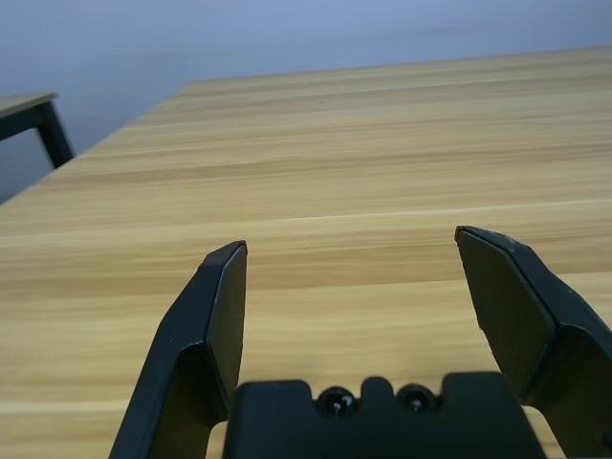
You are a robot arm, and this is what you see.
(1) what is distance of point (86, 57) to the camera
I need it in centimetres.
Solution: 66.2
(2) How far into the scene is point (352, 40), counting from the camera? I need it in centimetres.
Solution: 62.0
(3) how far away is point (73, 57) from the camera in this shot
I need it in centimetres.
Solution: 66.3
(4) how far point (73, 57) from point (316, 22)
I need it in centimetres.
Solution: 43.3
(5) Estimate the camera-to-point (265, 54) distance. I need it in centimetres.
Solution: 64.0
